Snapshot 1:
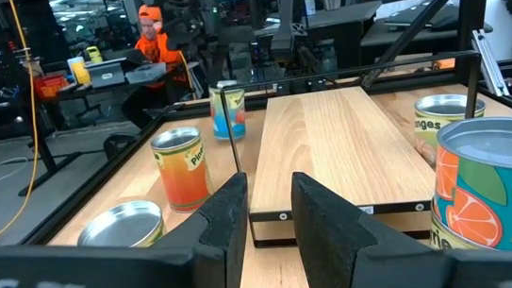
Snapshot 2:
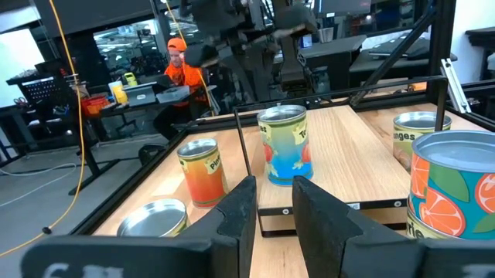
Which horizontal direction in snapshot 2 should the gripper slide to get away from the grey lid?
left
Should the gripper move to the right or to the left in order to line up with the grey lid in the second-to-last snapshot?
right
